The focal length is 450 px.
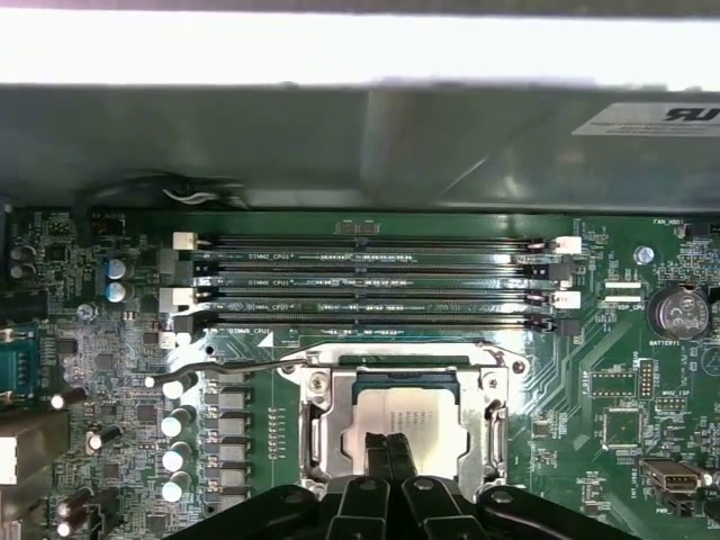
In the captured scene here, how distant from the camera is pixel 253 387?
0.18 m

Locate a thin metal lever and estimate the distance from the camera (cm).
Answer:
(231, 367), 17.8 cm

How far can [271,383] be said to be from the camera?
18.1cm

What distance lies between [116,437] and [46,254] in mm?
80

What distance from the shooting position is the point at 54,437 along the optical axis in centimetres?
17.1

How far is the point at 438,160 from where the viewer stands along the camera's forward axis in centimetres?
10.8

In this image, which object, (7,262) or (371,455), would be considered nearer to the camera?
(371,455)

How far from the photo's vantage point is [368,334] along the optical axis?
0.18m

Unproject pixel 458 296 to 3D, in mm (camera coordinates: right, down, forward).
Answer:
(40, 9, 180)

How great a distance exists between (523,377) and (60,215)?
0.20 metres

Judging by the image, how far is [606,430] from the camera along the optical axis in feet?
0.61

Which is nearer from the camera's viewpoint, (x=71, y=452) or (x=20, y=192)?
(x=20, y=192)

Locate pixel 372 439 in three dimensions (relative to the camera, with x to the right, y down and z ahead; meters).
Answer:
(0.004, 0.059, 0.159)

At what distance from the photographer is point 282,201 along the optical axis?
17.1 centimetres

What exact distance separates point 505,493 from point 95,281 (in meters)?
0.17

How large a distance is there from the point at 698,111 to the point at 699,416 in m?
0.17

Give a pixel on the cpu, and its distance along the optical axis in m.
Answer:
(426,411), 0.175 m

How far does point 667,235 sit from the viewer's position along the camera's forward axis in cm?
18.4
